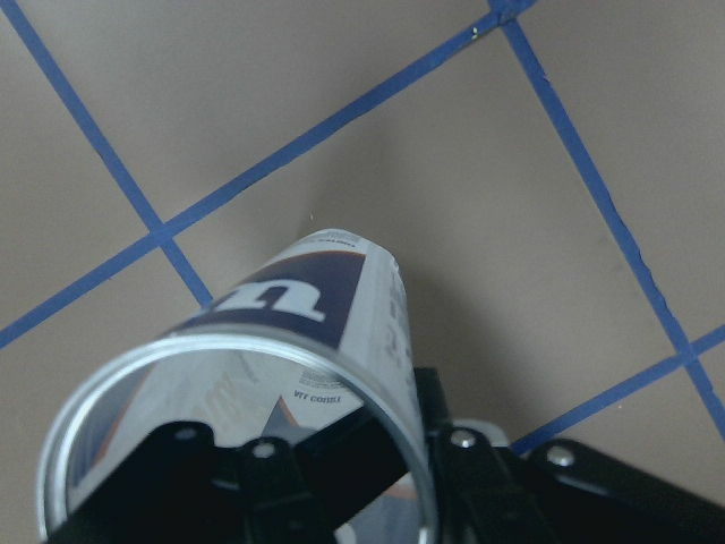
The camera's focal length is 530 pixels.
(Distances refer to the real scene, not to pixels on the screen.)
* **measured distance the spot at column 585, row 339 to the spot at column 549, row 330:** 23 millimetres
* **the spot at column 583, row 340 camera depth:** 332 millimetres
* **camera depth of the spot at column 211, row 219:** 323 millimetres
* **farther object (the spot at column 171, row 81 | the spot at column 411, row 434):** the spot at column 171, row 81
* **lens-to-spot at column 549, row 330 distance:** 331 millimetres
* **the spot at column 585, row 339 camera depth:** 332 millimetres
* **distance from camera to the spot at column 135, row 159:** 317 millimetres
